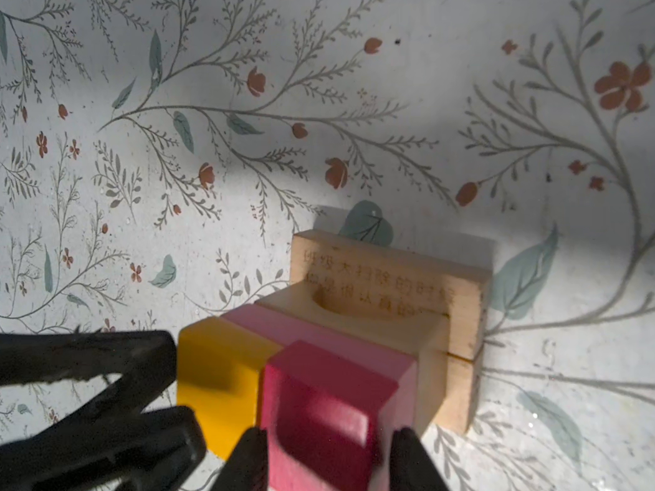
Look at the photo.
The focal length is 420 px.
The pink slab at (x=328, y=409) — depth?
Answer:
It's 3.6 inches away.
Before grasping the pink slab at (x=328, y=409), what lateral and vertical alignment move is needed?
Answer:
Translate 0.0 inches to the right and 0.4 inches up.
